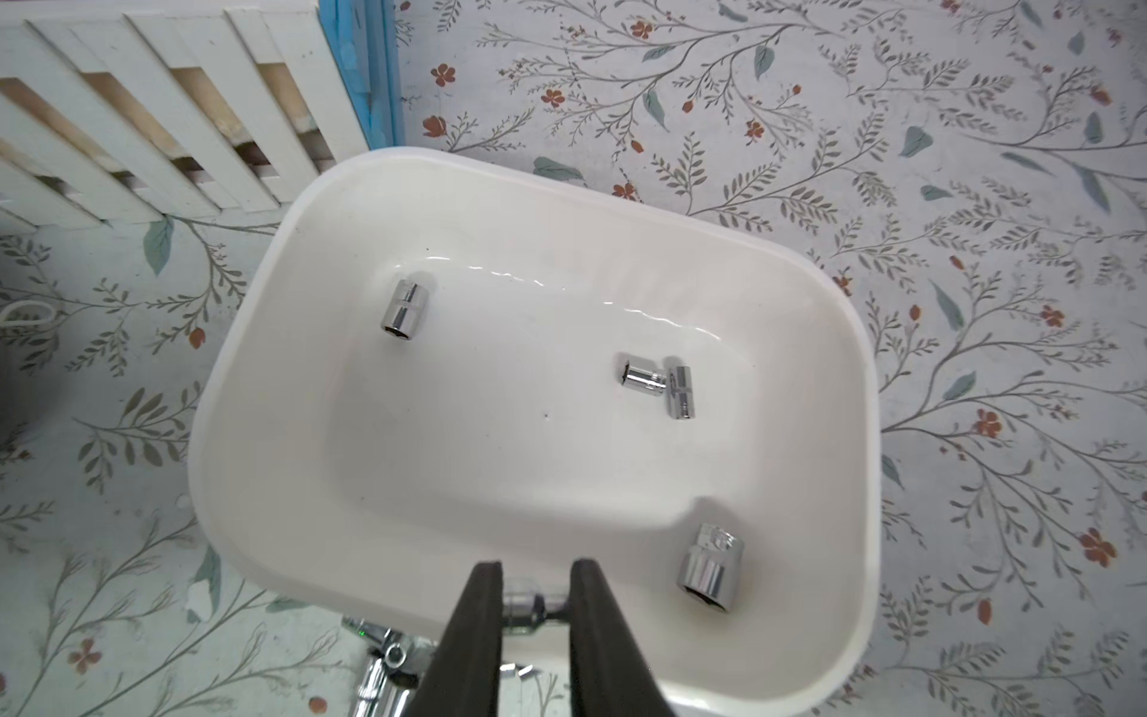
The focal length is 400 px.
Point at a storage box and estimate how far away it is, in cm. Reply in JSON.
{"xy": [832, 348], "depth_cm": 18.8}
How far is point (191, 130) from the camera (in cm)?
17.6
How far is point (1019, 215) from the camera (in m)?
0.26
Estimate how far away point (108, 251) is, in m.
0.21
